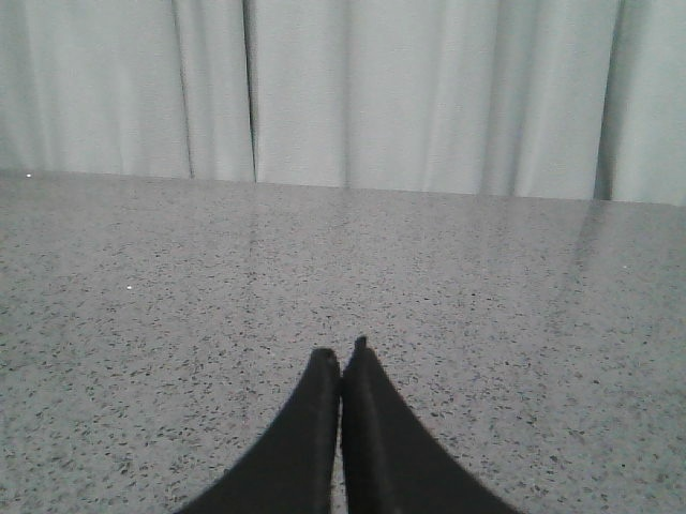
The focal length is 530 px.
For this image, is point (176,427) less than 20 inches away from the camera?
Answer:
Yes.
What is the distance between the camera and point (54,59)? (in inches) Leave out the unit.
Answer:
21.9
Of the two, point (79,244) and point (209,119), which is closest to the camera?
Answer:
point (79,244)
Could you check which is nearer to the camera, point (165,417) or point (590,292)?
Answer:
point (165,417)
please estimate depth for point (387,89)
(in inches) Leave out the unit.
Answer:
23.3
What is the Euclidean distance between point (165,417) and point (54,59)? (in inches) Leave out the unit.
Answer:
18.4
